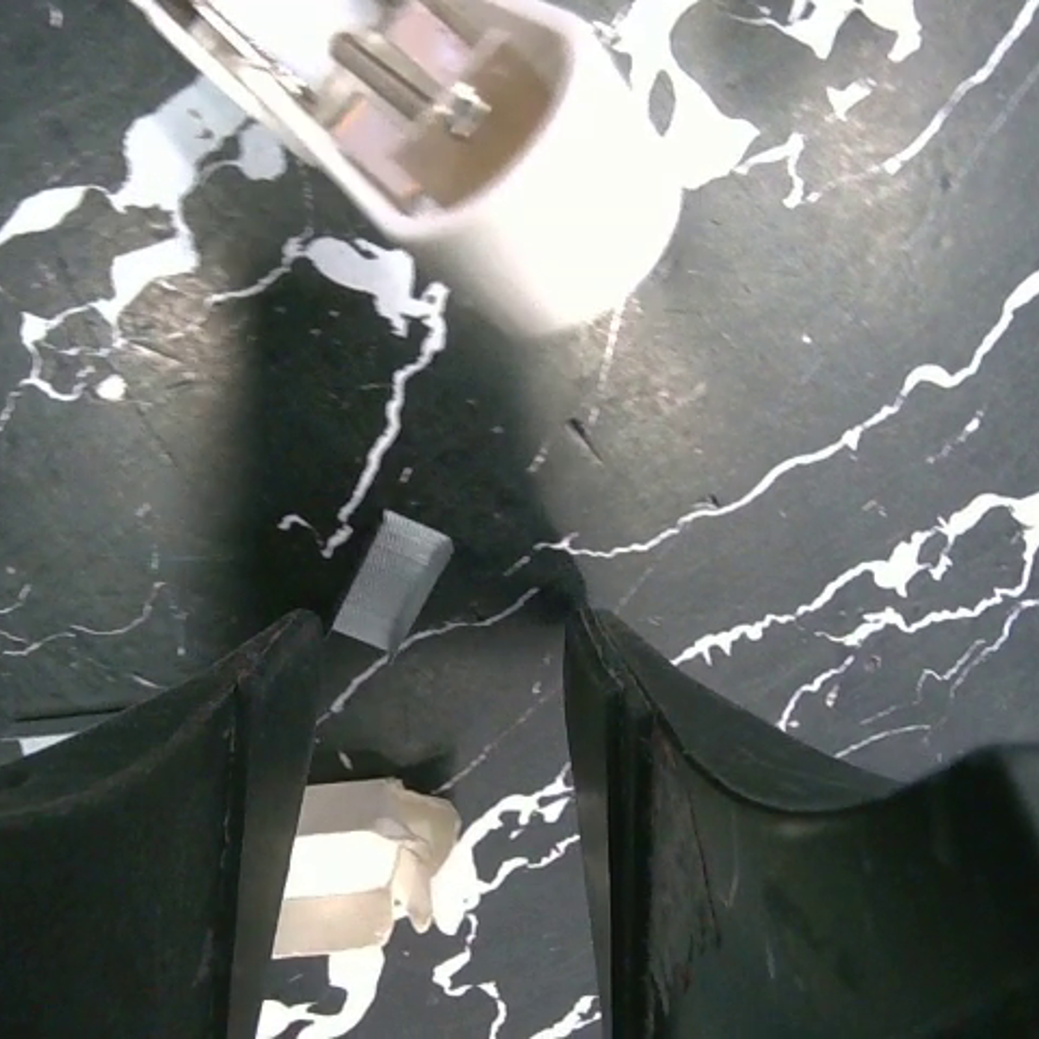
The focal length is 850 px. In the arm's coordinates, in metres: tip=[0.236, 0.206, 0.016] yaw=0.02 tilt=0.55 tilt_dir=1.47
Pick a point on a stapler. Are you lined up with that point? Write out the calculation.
Stapler: pixel (481, 128)
Where the gripper would land: (443, 611)
Gap right in the image ≈ 0.000 m
Gap up in the image ≈ 0.072 m
Image right, in the arm's axes = (cos(yaw), sin(yaw)) = (cos(0.02), sin(0.02)) = (1.000, 0.020)
Image up, in the arm's axes = (-sin(yaw), cos(yaw)) = (-0.020, 1.000)
Move = gap right × image right + gap up × image up = 0.000 × (1.000, 0.020) + 0.072 × (-0.020, 1.000) = (-0.001, 0.072) m
Goal = tip + move = (0.236, 0.206) + (-0.001, 0.072) = (0.235, 0.278) m
Distance to move = √((-0.001)² + 0.072²) = 0.072 m
Lined up (within 0.02 m)? 0.072 ≥ 0.02, so no
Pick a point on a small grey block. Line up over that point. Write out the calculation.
Small grey block: pixel (410, 553)
Where the gripper would land: (443, 611)
Gap right in the image ≈ -0.006 m
Gap up in the image ≈ 0.011 m
Image right, in the arm's axes = (cos(yaw), sin(yaw)) = (cos(0.02), sin(0.02)) = (1.000, 0.020)
Image up, in the arm's axes = (-sin(yaw), cos(yaw)) = (-0.020, 1.000)
Move = gap right × image right + gap up × image up = -0.006 × (1.000, 0.020) + 0.011 × (-0.020, 1.000) = (-0.006, 0.011) m
Goal = tip + move = (0.236, 0.206) + (-0.006, 0.011) = (0.230, 0.217) m
Distance to move = √((-0.006)² + 0.011²) = 0.013 m
Lined up before the move (within 0.02 m)? 0.013 < 0.02, so yes
